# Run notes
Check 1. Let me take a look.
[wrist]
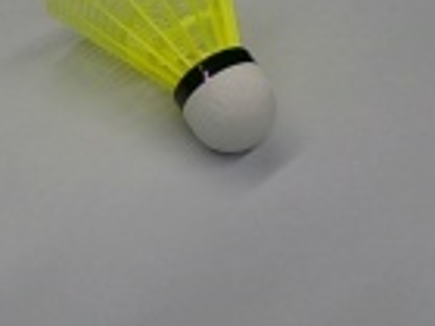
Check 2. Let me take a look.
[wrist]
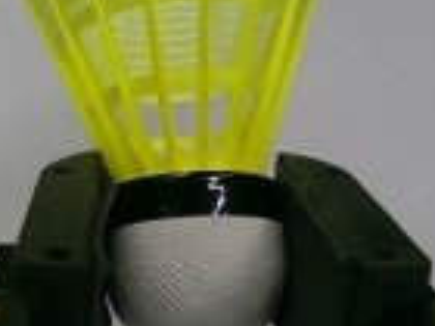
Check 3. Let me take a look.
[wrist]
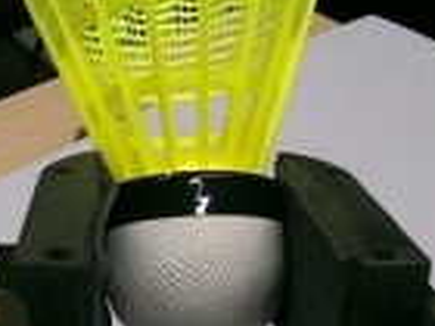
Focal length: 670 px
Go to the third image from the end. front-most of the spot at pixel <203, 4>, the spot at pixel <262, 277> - The spot at pixel <262, 277>
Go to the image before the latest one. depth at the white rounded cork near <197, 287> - 8 cm
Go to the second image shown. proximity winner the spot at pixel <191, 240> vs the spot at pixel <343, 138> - The spot at pixel <191, 240>
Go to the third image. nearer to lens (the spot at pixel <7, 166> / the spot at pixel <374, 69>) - The spot at pixel <7, 166>
